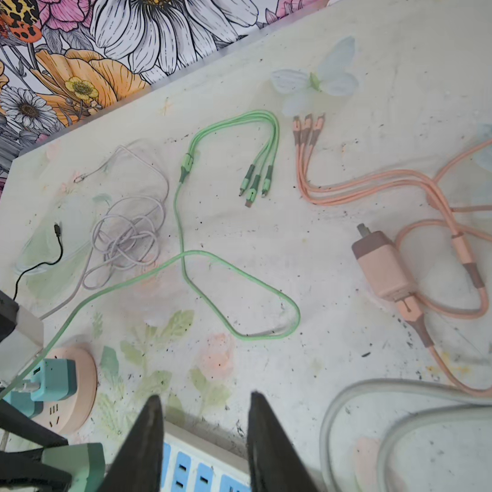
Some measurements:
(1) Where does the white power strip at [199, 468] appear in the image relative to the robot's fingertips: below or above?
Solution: below
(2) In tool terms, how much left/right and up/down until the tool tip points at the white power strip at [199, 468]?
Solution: left by 0.006 metres; down by 0.212 metres
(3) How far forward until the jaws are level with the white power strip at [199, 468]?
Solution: 0.095 metres
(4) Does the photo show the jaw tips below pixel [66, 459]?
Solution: no
